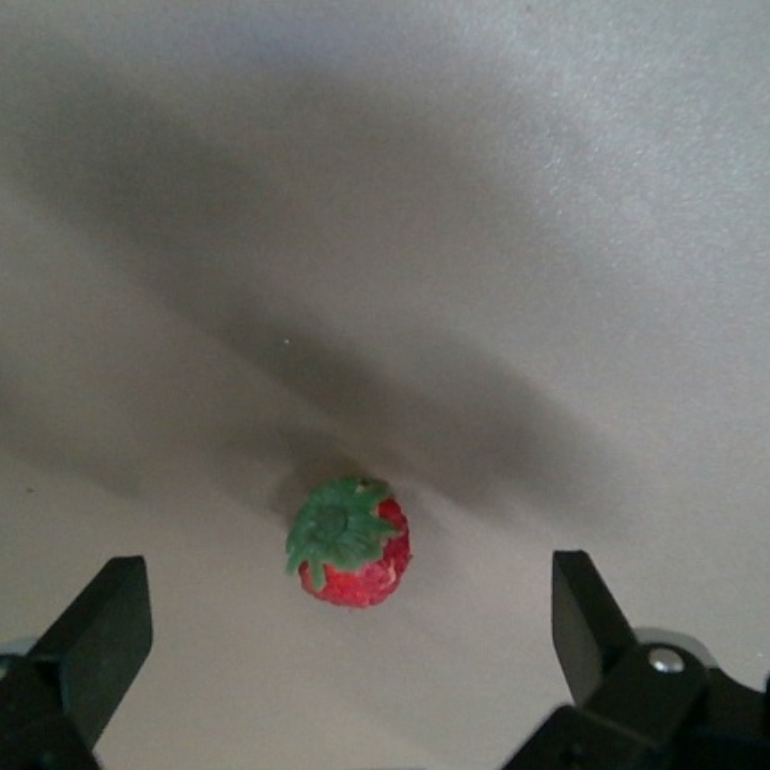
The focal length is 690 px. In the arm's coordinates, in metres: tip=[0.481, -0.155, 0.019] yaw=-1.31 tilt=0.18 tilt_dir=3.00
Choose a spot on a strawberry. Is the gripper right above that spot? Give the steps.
Strawberry: at (348, 542)
Going straight down, the gripper lands at: (355, 581)
Offset right in the picture ≈ -0.002 m
Offset up in the picture ≈ 0.010 m
Picture right, in the arm's axes = (cos(yaw), sin(yaw)) = (cos(-1.31), sin(-1.31)) = (0.258, -0.966)
Picture up, in the arm's axes = (-sin(yaw), cos(yaw)) = (0.966, 0.258)
Move = offset right · picture right + offset up · picture up = -0.002 · (0.258, -0.966) + 0.010 · (0.966, 0.258) = (0.009, 0.005) m
Goal = tip + move = (0.481, -0.155) + (0.009, 0.005) = (0.490, -0.150) m
Distance to move = √(0.009² + 0.005²) = 0.010 m
Lined up (within 0.02 m)? 0.010 < 0.02, so yes
